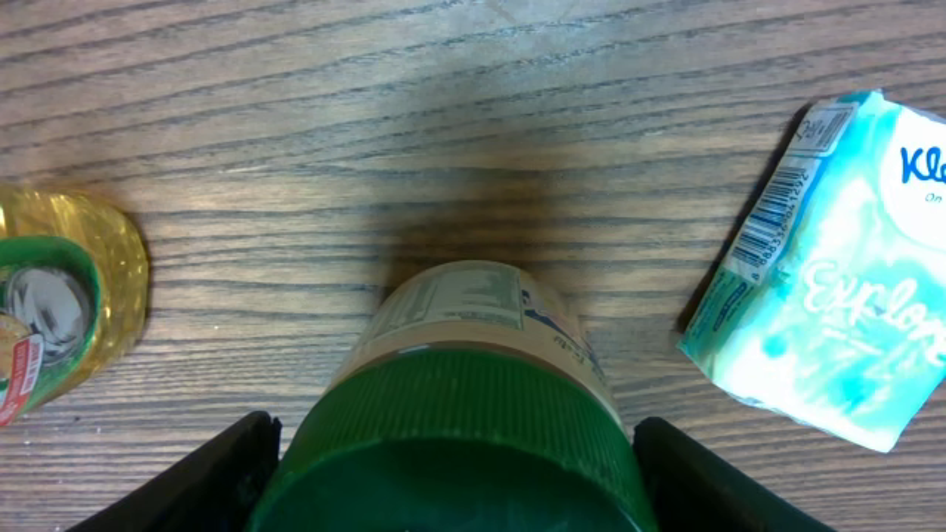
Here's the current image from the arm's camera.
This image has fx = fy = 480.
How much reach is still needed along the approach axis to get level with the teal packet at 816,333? 2.5 centimetres
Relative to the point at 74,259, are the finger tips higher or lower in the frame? Lower
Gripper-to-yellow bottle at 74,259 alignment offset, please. 10.2 centimetres left and 2.1 centimetres up
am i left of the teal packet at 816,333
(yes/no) Yes
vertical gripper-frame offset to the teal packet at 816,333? 0.9 centimetres up
